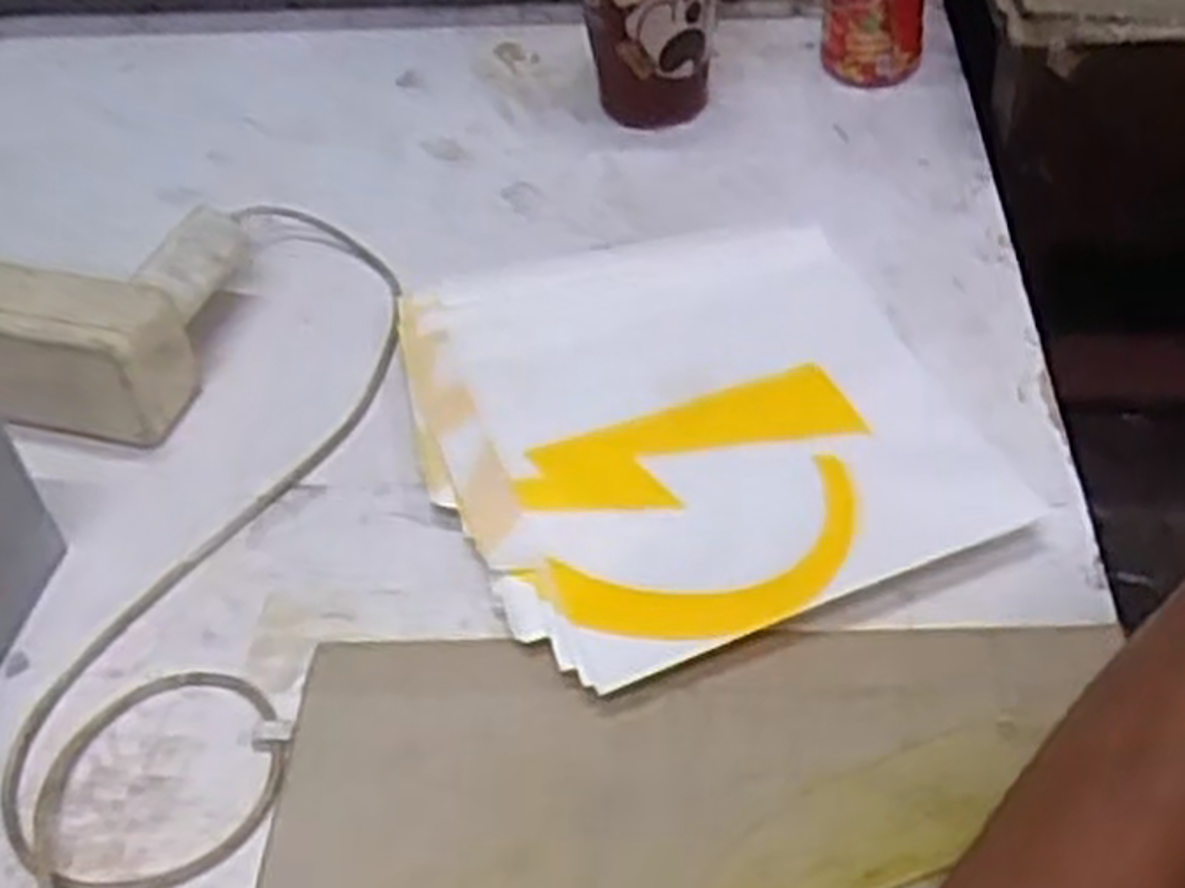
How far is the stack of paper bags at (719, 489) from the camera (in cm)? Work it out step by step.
Opposite edges: (436, 506), (892, 321)
Actual size ≈ 19.6 cm
Size in the image = √((892 - 436)² + (506 - 321)²) = 492 px
Focal length ≈ 1330 px
Depth = focal length × actual size / size in the image = 1330 × 19.6 / 492 = 53.0 cm
